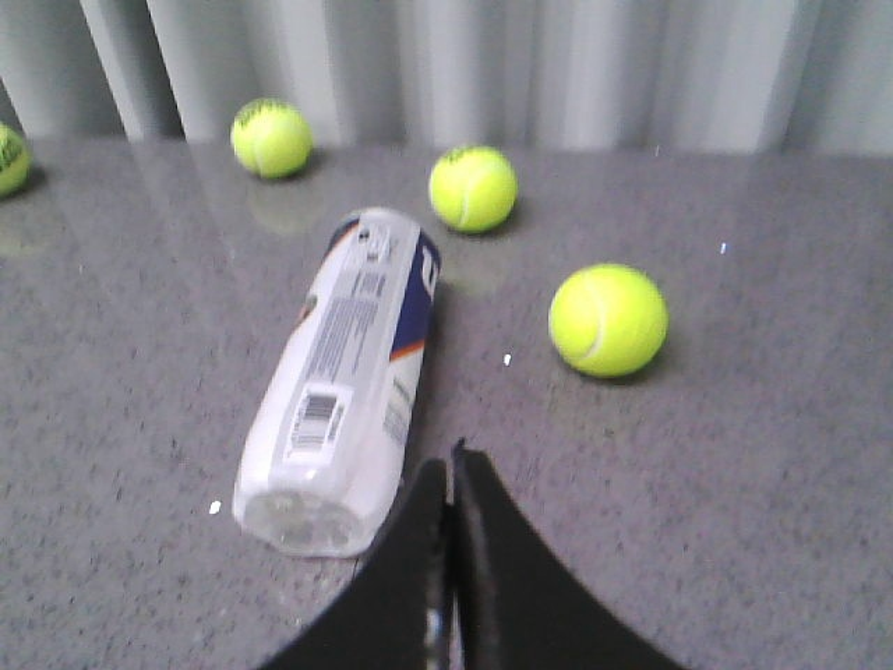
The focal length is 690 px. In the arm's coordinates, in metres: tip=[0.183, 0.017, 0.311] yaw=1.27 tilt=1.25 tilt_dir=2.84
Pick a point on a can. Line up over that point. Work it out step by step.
Can: at (350, 370)
Spot straight below the gripper: below the picture
Error right in the picture ≈ -0.051 m
Error up in the picture ≈ 0.168 m
Picture right, in the arm's axes = (cos(yaw), sin(yaw)) = (cos(1.27), sin(1.27)) = (0.296, 0.955)
Picture up, in the arm's axes = (-sin(yaw), cos(yaw)) = (-0.955, 0.296)
Move = error right * picture right + error up * picture up = -0.051 * (0.296, 0.955) + 0.168 * (-0.955, 0.296) = (-0.176, 0.001) m
Target = tip + move = (0.183, 0.017) + (-0.176, 0.001) = (0.007, 0.018) m
Distance to move = sqrt((-0.176)^2 + 0.001^2) = 0.176 m
Lined up already (within 0.02 m)? 0.176 >= 0.02, so no
